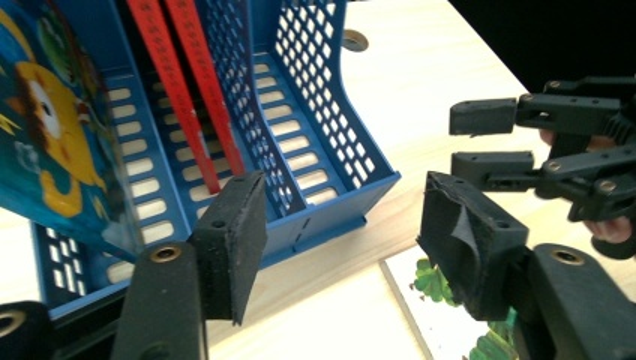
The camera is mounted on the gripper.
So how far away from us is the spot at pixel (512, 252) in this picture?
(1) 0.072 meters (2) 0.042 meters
(1) 0.072 meters
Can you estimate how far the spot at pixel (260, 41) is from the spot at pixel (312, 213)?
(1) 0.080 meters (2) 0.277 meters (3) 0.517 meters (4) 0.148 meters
(2) 0.277 meters
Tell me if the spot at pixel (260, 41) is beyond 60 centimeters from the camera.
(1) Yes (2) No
(2) No
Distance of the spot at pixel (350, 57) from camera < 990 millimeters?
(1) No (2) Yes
(2) Yes
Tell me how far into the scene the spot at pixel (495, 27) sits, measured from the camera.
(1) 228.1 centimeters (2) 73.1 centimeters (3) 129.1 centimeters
(3) 129.1 centimeters
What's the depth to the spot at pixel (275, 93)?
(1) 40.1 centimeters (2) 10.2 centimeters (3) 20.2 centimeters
(1) 40.1 centimeters
